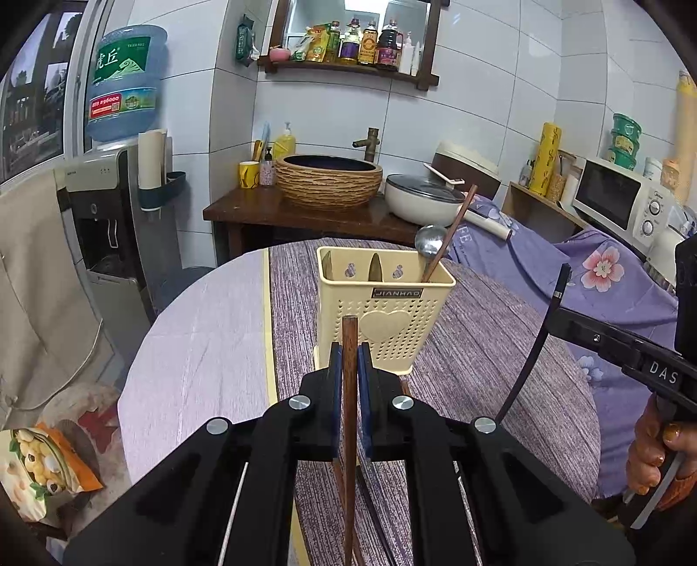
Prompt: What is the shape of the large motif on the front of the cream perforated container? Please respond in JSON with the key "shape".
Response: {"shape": "heart"}

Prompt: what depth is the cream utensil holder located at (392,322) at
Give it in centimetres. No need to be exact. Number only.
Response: 28

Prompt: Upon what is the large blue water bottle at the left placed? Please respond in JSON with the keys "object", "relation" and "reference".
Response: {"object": "blue water bottle", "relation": "on", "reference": "water dispenser"}

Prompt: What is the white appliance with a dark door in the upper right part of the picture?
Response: It is a microwave oven.

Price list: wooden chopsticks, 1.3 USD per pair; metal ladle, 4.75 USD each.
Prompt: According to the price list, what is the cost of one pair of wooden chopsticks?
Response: 1.3 USD

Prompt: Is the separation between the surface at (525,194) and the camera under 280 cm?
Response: yes

